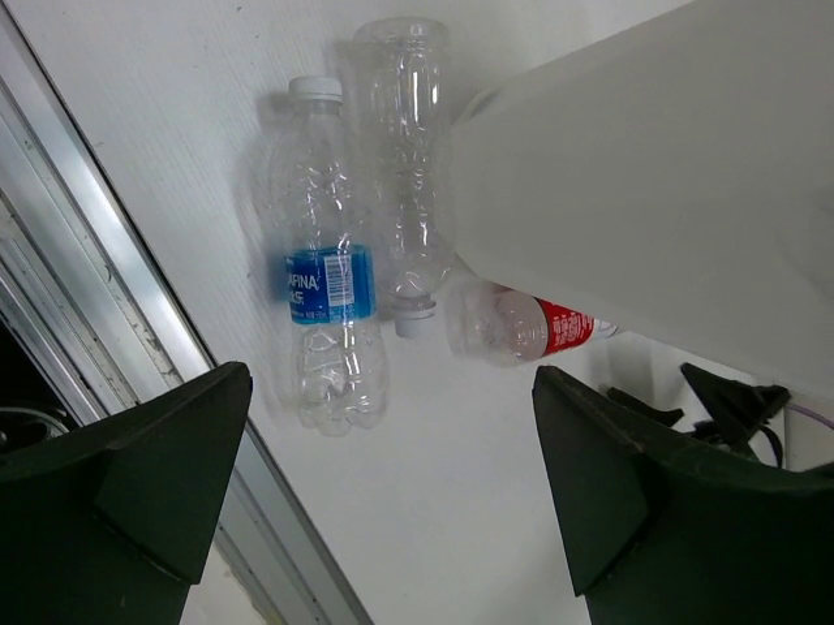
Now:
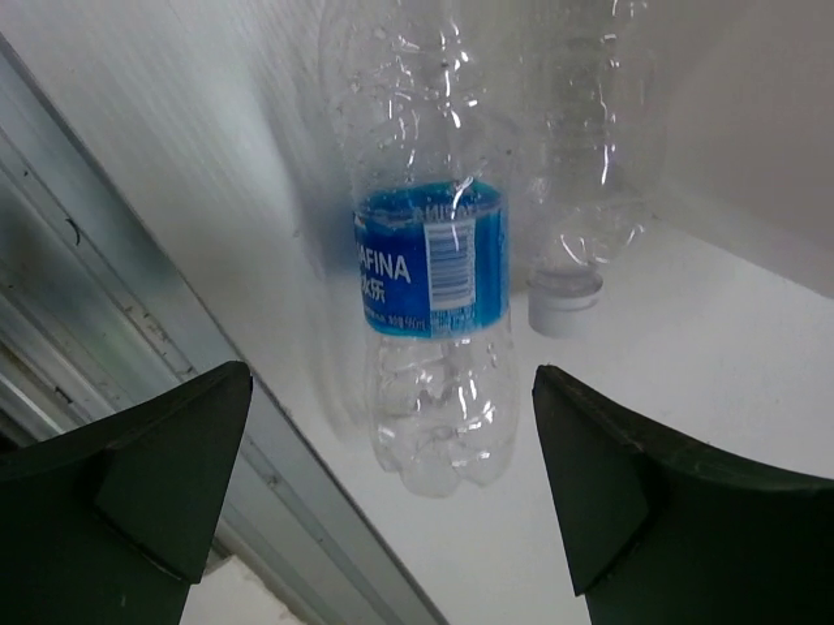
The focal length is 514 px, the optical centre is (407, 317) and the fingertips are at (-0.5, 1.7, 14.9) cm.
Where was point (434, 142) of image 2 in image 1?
[328, 217]
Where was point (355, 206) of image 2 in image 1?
[286, 253]
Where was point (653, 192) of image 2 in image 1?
[453, 248]
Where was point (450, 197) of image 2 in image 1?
[337, 244]
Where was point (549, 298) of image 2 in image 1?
[404, 312]
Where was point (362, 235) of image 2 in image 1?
[291, 266]
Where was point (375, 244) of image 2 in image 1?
[297, 271]
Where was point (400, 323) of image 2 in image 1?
[312, 315]
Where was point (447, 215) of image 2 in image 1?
[336, 252]
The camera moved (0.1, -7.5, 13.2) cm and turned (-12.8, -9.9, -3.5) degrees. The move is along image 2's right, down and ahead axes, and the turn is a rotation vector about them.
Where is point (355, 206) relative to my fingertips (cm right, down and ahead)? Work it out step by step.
In image 1: (286, 253)
Lens distortion: small
With the camera's turn undone = (286, 253) rotated by (12.8, 9.9, 3.5) degrees = (381, 129)
Parallax in y = 129 - 206 = -77 px
Pixels from centre = 129 - 317 = -188 px
Depth = (focal length · move down - pixels from centre · move ahead) / parallax = (514 · (-7.5) - (-188) · 13.2) / (-77) = (-3855 - (-2481.6)) / (-77) = -1373.4 / (-77) = 17.8 cm
Right of the camera = (x - centre x) · depth / focal length = (355 - 407) · 17.8 / 514 = -1.8 cm
Down from the camera = (y - centre y) · depth / focal length = (206 - 317) · 17.8 / 514 = -3.8 cm
From the fingertips = (right, down, depth) - fingertips = (-1.8, -3.8, 17.8) - (-0.5, 1.7, 14.9) = (-1.3, -5.5, 2.9) cm
If I closed now, would that point be between the fingertips? no
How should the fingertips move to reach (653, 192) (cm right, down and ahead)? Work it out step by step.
In image 1: (453, 248)
Lens distortion: small
With the camera's turn undone = (453, 248) rotated by (12.8, 9.9, 3.5) degrees = (559, 127)
Parallax in x = 559 - 653 = -94 px
Pixels from centre = 559 - 407 = 152 px
Depth = (focal length · move right - pixels from centre · move ahead) / parallax = (514 · 0.1 - 152 · 13.2) / (-94) = (51.4 - 2006.4) / (-94) = -1955 / (-94) = 20.8 cm
Right of the camera ≈ 10.1 cm
Down from the camera ≈ -5.2 cm
From the fingertips = (right, down, depth) - fingertips = (10.1, -5.2, 20.8) - (-0.5, 1.7, 14.9) = (10.6, -6.9, 5.9) cm
If I closed now, would that point be between the fingertips? no
